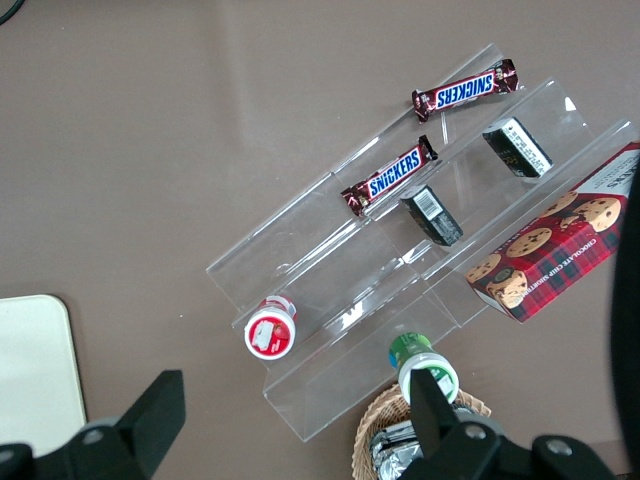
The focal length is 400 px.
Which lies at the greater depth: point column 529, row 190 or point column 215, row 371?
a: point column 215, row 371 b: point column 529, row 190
a
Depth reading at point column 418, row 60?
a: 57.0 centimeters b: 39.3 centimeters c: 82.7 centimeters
a
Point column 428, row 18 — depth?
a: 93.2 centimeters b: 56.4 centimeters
b
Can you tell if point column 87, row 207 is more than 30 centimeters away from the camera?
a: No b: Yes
b
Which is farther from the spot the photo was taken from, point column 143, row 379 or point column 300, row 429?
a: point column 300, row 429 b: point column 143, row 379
b
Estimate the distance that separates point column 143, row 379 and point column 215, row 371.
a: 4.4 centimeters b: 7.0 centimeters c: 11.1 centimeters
c
